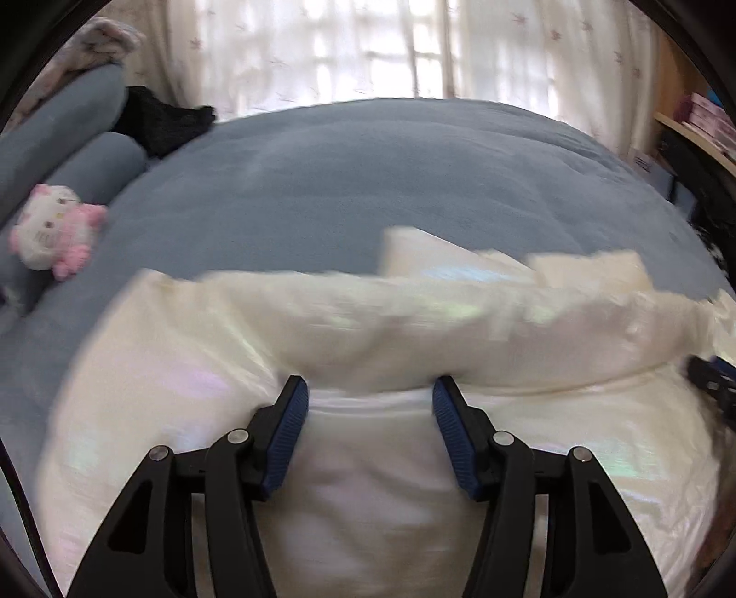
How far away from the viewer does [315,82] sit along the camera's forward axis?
0.74 m

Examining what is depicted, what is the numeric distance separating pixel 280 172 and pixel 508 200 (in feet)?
1.00

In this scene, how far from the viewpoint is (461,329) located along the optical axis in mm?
105

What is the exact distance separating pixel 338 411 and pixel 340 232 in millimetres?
184

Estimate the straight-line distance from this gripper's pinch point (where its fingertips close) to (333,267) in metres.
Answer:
0.12

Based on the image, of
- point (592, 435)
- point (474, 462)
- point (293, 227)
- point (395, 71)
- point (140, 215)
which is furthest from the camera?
point (395, 71)

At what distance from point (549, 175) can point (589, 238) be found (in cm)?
16.0

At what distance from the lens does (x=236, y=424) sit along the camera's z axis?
0.10 metres

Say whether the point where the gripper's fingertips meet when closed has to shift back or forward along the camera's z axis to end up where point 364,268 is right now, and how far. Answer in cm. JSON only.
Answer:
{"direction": "forward", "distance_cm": 9.6}

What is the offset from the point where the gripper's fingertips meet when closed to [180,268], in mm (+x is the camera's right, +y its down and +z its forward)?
(-190, -80, 114)

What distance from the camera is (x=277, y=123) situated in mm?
581

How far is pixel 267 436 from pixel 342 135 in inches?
19.85

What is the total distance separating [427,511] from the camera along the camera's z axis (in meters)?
0.09

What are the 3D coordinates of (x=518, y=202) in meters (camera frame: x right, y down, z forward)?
(0.179, -0.130, 0.283)

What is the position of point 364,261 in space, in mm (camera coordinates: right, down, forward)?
(-2, -42, 231)

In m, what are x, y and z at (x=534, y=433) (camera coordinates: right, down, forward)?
(0.073, 0.052, 0.100)

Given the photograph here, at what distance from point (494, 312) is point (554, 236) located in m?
0.22

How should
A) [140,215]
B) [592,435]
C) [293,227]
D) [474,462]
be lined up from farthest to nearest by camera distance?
[140,215] > [293,227] > [592,435] > [474,462]

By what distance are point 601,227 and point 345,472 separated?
1.254 feet

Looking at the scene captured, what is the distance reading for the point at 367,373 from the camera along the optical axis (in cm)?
11.4

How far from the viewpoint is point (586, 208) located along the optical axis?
28.1cm

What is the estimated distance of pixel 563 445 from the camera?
0.307ft

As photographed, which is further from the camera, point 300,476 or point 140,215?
point 140,215

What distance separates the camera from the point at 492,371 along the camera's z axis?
0.11 meters

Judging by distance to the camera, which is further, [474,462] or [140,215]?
[140,215]

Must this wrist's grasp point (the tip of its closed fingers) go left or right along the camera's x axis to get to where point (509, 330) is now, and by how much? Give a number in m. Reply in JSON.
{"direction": "right", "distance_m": 0.058}

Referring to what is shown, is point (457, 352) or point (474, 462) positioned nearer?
point (474, 462)
